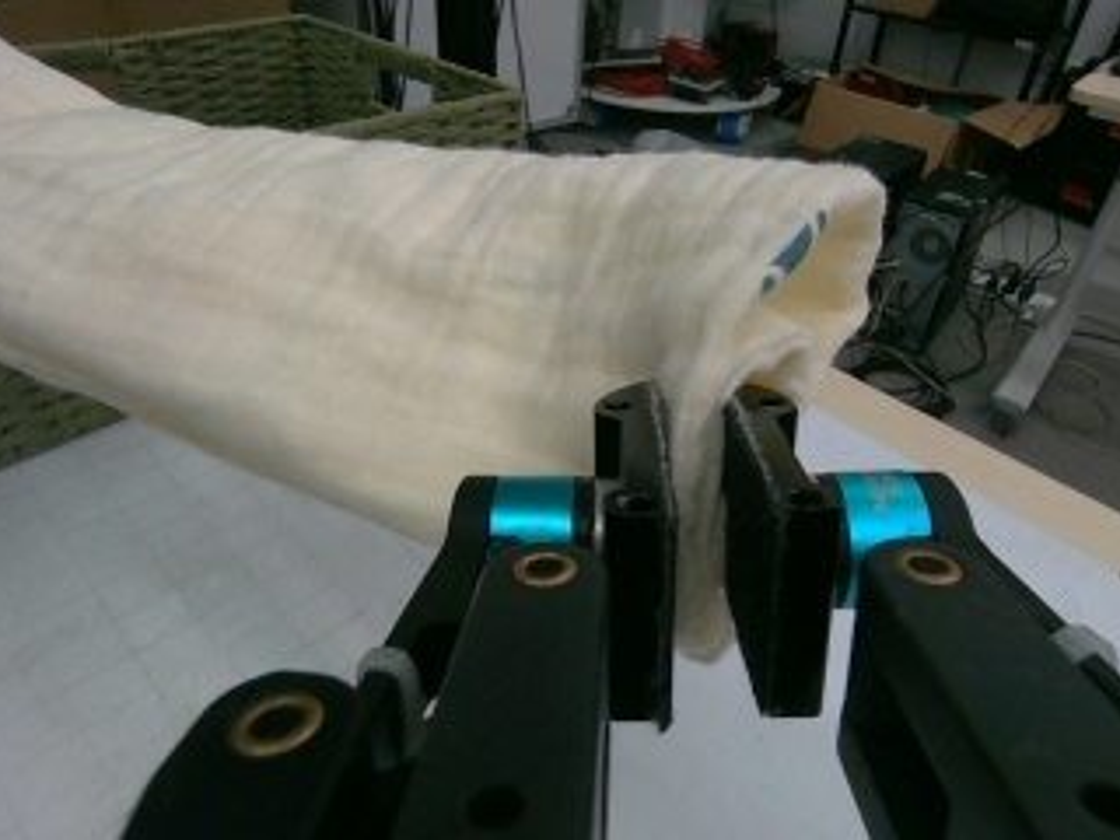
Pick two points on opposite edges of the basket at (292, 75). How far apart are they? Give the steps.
Physical span ≈ 31.9 cm
Opposite edges: (33, 48), (521, 95)
Apparent span = √((521 - 33)² + (95 - 48)²) = 490 px
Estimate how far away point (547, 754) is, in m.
0.048
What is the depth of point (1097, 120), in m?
2.295
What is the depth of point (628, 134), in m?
2.796
